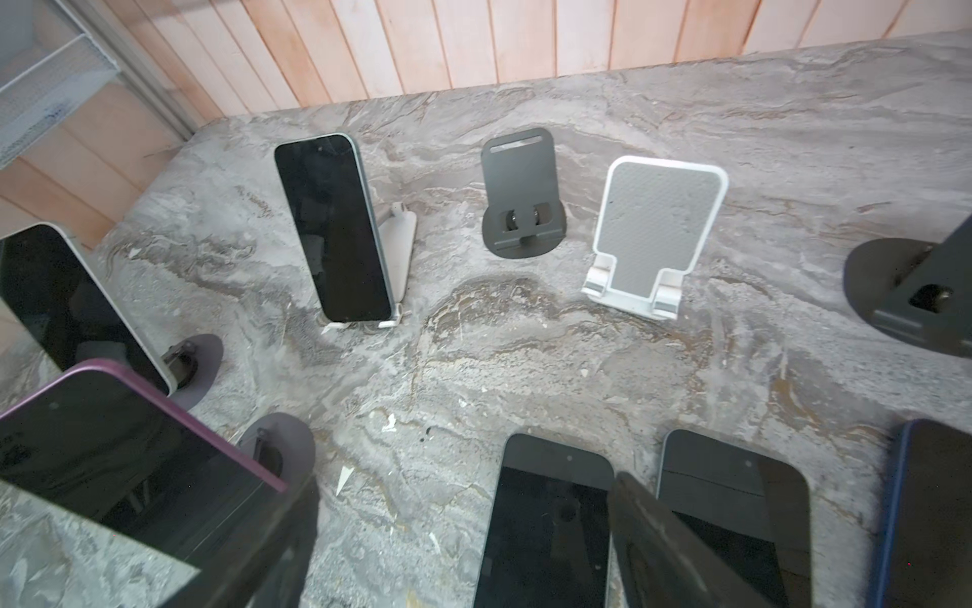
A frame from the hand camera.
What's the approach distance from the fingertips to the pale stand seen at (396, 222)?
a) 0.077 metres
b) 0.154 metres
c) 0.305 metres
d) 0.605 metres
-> c
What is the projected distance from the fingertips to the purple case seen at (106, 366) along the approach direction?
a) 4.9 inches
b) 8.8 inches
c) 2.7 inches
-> c
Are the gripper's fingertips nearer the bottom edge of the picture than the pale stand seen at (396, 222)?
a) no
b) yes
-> b
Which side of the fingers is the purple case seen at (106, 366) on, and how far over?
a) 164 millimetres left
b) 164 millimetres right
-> a
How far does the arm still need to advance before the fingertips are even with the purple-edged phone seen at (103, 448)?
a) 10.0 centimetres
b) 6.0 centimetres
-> b
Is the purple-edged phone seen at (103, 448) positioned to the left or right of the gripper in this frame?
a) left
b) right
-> a
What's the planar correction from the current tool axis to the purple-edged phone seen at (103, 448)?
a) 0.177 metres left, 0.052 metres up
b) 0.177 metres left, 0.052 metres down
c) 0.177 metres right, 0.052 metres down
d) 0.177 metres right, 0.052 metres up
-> b
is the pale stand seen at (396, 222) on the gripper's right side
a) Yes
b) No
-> b
